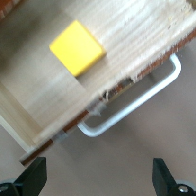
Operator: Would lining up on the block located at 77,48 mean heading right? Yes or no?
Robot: no
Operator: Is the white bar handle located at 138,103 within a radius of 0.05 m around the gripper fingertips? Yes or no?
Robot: no
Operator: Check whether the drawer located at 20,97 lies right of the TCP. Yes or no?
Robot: no
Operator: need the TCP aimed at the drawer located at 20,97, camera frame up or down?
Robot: up
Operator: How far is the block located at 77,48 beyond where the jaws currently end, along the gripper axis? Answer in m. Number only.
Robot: 0.071
